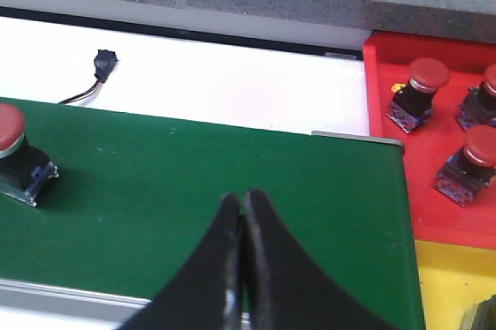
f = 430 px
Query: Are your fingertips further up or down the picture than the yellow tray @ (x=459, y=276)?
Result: up
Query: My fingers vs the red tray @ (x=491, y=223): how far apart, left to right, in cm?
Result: right 22.1 centimetres
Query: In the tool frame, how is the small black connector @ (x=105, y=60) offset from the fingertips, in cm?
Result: left 15.6 centimetres, then down 5.1 centimetres, then forward 37.9 centimetres
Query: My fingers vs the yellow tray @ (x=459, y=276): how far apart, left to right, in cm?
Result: right 17.8 centimetres
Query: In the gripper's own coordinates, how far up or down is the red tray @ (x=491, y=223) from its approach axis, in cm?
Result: down 16.5 centimetres
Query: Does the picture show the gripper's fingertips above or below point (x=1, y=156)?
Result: below
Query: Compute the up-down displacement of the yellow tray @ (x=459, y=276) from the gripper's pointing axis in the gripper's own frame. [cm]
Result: down 18.9 centimetres
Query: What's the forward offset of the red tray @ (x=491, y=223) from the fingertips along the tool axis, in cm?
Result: 23.7 centimetres
